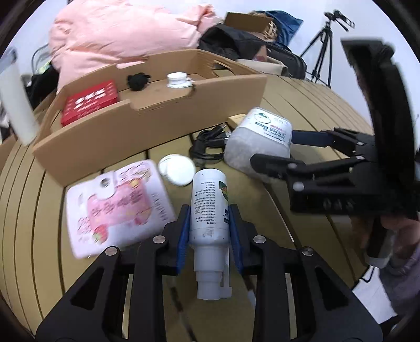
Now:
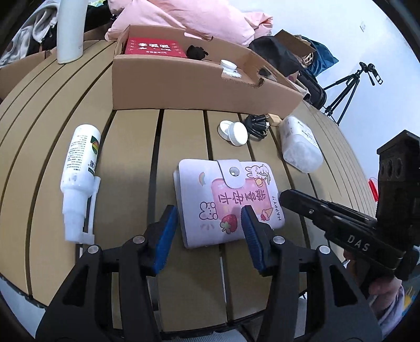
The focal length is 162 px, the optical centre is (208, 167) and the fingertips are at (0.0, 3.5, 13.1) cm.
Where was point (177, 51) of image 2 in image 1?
[110, 92]
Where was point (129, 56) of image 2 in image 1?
[45, 140]
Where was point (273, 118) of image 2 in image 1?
[237, 120]
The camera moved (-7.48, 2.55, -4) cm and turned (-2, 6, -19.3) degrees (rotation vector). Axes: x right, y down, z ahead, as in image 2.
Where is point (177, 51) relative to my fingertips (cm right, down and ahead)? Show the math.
Same point in image 1: (110, 92)
Lens distortion: too large to triangulate
Depth by eye: about 22.5 cm
Right of the camera: about -5.4 cm
Down from the camera: about -20.2 cm
Offset = (right, down, depth) - fingertips = (-5.4, -20.2, 22.5) - (0.0, 3.5, 13.1) = (-5.4, -23.7, 9.4) cm
Is that point where the fingertips would close? no
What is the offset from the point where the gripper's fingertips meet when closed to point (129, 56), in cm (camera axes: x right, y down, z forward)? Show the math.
Same point in image 1: (45, 140)
Lens distortion: too large to triangulate
Depth by eye: about 11.1 cm
Right of the camera: about -7.4 cm
Down from the camera: about -10.4 cm
Offset = (right, down, depth) - fingertips = (-7.4, -10.4, 11.1) - (0.0, 3.5, 13.1) = (-7.4, -13.9, -2.0) cm
Is that point where the fingertips would close? no
